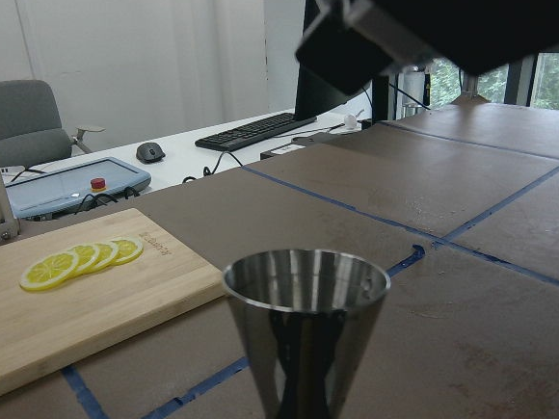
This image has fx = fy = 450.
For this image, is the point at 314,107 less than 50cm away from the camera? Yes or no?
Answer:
no
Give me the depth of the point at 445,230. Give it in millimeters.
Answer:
About 550mm from the camera.
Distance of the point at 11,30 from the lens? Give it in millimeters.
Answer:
Close to 2100mm.
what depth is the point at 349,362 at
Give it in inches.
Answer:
Looks like 5.6in.
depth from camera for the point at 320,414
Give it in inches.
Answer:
The depth is 5.7in.
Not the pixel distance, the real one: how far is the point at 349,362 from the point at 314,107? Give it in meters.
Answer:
Close to 0.900m.
